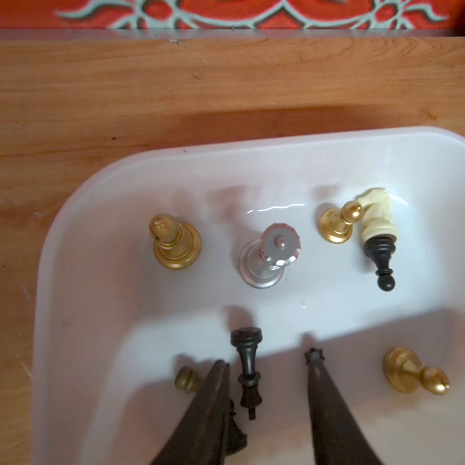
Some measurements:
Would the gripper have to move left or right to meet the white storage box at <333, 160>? right
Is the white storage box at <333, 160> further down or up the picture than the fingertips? up
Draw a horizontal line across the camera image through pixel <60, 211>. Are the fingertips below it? yes
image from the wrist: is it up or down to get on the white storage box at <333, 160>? up
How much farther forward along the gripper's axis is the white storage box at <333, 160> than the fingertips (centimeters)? 9.3 cm
